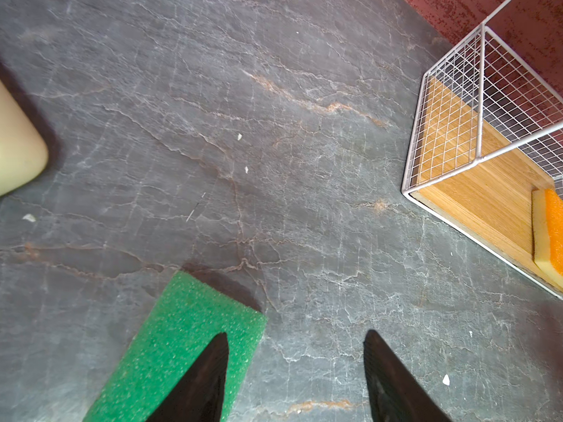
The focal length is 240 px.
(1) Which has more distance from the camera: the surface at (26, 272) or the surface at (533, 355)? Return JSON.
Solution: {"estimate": "surface at (533, 355)"}
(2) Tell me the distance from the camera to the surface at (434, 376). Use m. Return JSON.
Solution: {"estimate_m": 0.218}
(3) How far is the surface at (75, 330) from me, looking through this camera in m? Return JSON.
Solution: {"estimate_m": 0.146}
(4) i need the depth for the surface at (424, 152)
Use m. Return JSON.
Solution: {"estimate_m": 0.267}
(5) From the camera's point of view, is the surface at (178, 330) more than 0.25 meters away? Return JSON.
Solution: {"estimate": false}
